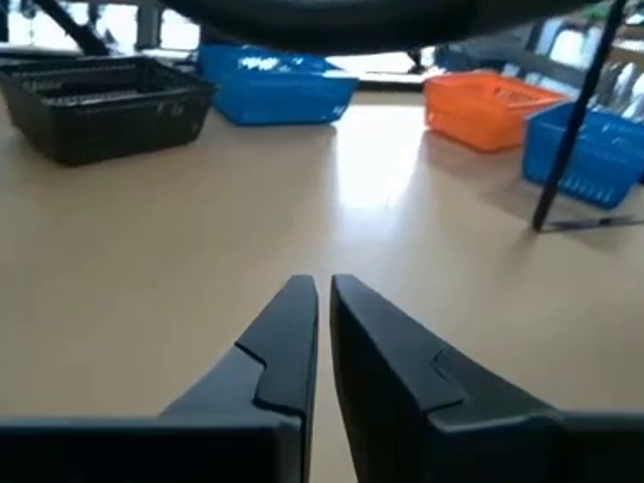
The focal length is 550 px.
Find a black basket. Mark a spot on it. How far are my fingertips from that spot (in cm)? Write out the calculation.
Where the fingertips would meet: at (339, 310), depth ≈ 10.9 cm
Black basket: at (99, 109), depth ≈ 41.2 cm
Ahead = object depth − fingertip depth = 41.2 − 10.9 = 30.3 cm
Right of the fingertips ≈ -15.0 cm
Down from the fingertips ≈ -9.8 cm
Total distance = √(ahead² + right² + down²) = √(30.3² + (-15.0)² + (-9.8)²) = 35.2 cm
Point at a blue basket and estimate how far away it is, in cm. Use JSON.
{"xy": [588, 186], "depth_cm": 51.8}
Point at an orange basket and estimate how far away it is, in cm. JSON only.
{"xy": [480, 102], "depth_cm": 60.3}
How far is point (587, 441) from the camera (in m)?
0.035
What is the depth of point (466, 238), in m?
0.418
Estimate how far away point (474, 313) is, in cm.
33.1
